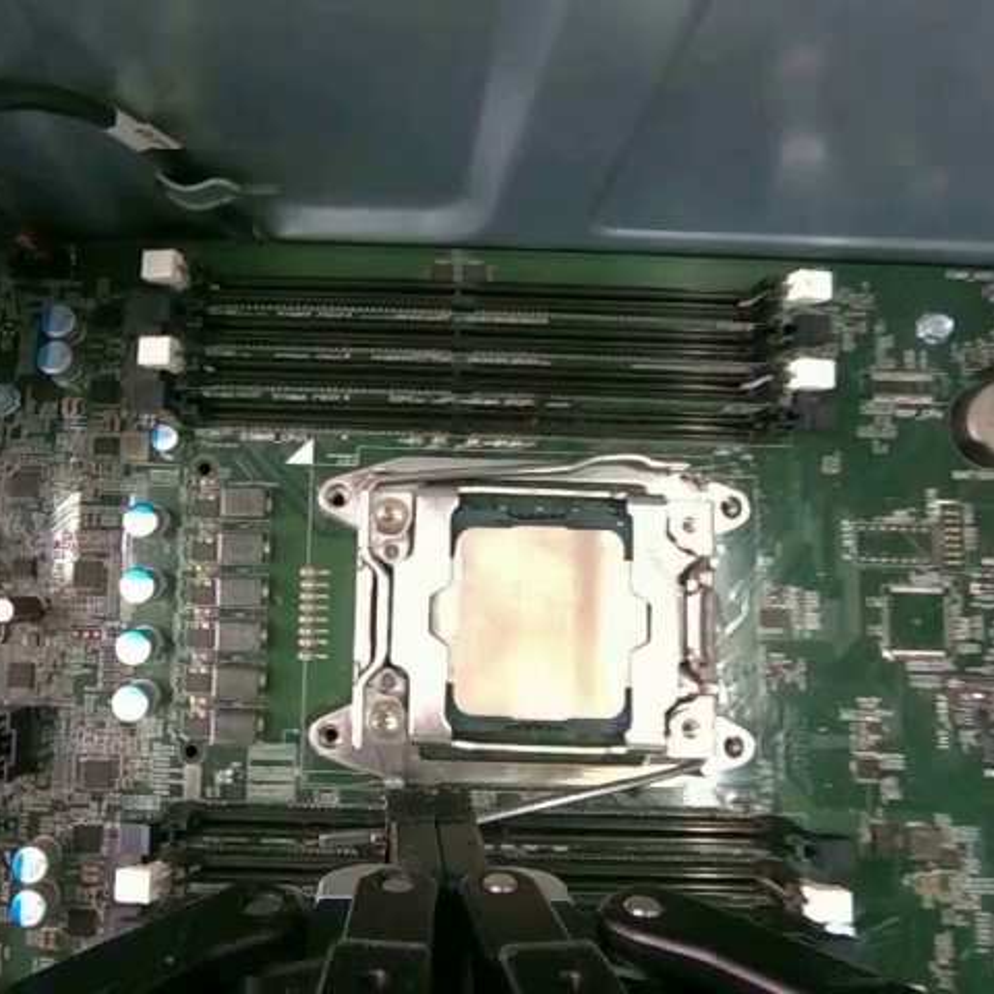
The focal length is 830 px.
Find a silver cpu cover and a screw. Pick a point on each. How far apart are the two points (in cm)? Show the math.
Silver cpu cover: pixel (520, 622), depth ≈ 18.6 cm
Screw: pixel (934, 326), depth ≈ 20.0 cm
Gap across the image ≈ 12.6 cm
Depth gap = 20.0 − 18.6 = 1.4 cm
Straight-line distance = √(gap across the image² + depth gap²) = √(12.6² + 1.4²) = 12.7 cm
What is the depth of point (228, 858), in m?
0.183
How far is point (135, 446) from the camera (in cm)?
19.4
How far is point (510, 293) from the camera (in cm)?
19.9
